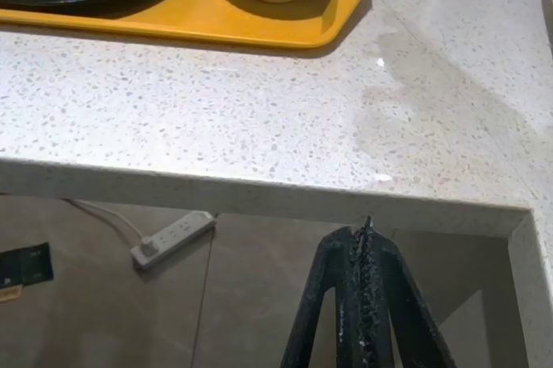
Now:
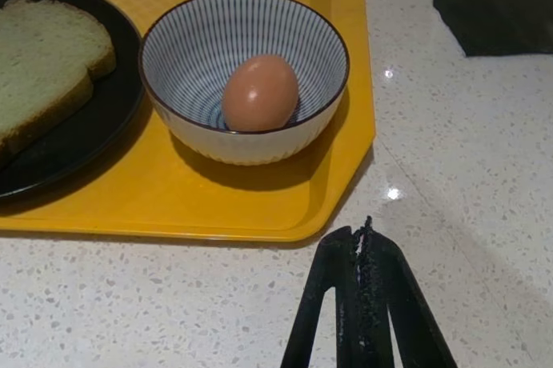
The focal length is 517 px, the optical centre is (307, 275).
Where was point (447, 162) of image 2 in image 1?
[430, 12]
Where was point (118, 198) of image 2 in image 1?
[174, 18]
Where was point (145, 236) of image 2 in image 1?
[196, 43]
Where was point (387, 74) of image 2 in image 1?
out of view
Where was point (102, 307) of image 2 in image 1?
[165, 85]
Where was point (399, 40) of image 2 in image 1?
out of view
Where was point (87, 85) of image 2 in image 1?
out of view
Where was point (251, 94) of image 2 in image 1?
out of view
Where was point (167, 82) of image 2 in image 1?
out of view
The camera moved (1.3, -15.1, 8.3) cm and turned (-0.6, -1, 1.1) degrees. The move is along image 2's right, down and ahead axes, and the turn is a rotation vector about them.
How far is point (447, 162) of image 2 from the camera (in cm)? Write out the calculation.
Same point in image 1: (430, 12)
Lens distortion: small
Corrected for the turn = (430, 12) rotated by (0.6, 1, -1.1) degrees = (435, 2)
Shift in y = 2 - 162 = -160 px
Pixels from centre = 2 - 275 = -273 px
Depth = (focal length * move down - pixels from centre * move ahead) / shift = (517 * (-15.1) - (-273) * 8.3) / (-160) = (-7806.7 - (-2265.9)) / (-160) = -5540.8 / (-160) = 34.6 cm
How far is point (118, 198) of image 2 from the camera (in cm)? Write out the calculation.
Same point in image 1: (174, 18)
Lens distortion: small
Corrected for the turn = (174, 18) rotated by (0.6, 1, -1.1) degrees = (178, 15)
Shift in y = 15 - 198 = -183 px
Pixels from centre = 15 - 275 = -260 px
Depth = (focal length * move down - pixels from centre * move ahead) / shift = (517 * (-15.1) - (-260) * 8.3) / (-183) = (-7806.7 - (-2158)) / (-183) = -5648.7 / (-183) = 30.9 cm
